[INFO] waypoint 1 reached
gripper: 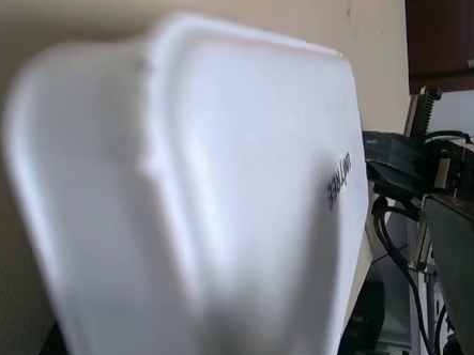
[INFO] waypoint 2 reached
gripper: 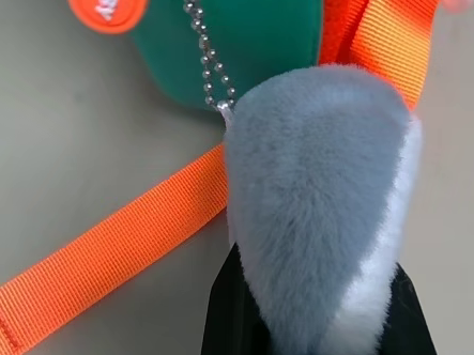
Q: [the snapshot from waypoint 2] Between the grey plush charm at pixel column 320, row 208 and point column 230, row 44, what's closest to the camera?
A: the grey plush charm at pixel column 320, row 208
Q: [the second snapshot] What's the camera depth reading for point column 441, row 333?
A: 6.0 in
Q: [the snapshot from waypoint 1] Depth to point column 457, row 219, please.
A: 4.0 in
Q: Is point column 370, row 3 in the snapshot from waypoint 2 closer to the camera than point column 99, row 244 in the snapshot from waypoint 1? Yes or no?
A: no
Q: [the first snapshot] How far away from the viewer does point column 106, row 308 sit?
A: 2.9 in
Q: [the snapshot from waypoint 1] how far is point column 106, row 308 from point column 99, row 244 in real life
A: 0.4 in
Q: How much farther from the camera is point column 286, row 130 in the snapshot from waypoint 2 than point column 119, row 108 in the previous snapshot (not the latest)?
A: 0.9 in
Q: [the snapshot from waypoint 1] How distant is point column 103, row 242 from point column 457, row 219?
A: 3.2 in
